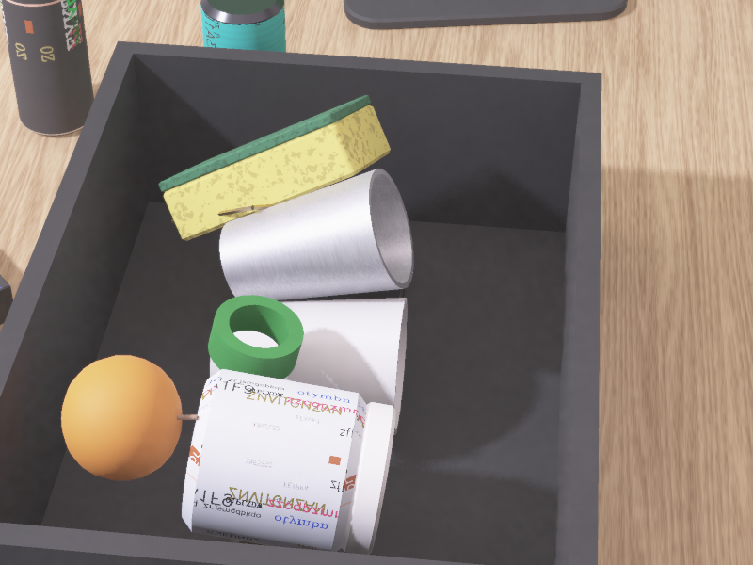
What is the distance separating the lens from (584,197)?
924 millimetres

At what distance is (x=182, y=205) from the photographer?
0.953m

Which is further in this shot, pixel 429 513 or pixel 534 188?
pixel 534 188

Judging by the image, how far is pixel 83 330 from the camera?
95.7 cm

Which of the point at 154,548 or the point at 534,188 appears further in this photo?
the point at 534,188

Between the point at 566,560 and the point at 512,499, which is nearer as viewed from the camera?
the point at 566,560

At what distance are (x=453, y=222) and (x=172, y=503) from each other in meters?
0.290

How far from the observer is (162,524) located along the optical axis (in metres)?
0.897

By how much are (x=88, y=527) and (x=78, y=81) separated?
36.8 centimetres

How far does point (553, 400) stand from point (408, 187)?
0.610 feet

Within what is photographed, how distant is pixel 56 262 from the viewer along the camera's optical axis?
0.887m

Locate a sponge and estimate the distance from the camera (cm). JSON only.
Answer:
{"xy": [276, 168], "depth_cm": 93.0}

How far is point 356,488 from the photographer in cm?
80.0

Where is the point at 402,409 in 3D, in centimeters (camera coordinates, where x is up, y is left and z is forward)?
(-7.3, -1.5, 96.4)

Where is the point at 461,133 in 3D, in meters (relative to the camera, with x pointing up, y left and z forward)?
(0.093, -0.053, 1.041)

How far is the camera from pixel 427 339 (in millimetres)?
1008

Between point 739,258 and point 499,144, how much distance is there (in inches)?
6.83

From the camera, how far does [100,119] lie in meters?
0.976
